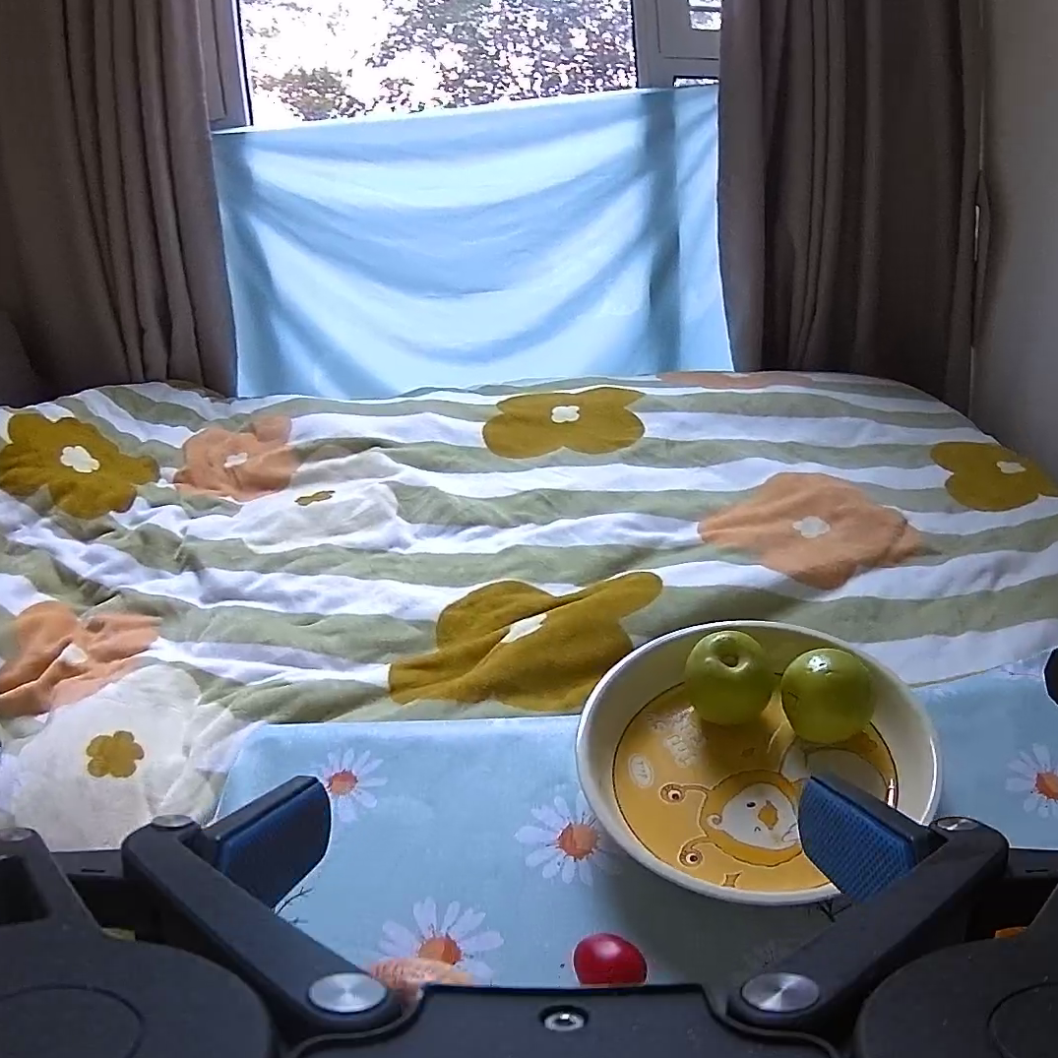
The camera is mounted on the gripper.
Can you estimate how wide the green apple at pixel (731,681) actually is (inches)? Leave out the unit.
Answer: 2
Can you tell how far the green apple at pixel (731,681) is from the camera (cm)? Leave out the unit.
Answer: 39
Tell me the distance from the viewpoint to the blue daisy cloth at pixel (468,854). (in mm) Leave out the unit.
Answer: 370
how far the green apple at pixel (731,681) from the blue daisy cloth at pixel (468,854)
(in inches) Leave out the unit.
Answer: 7
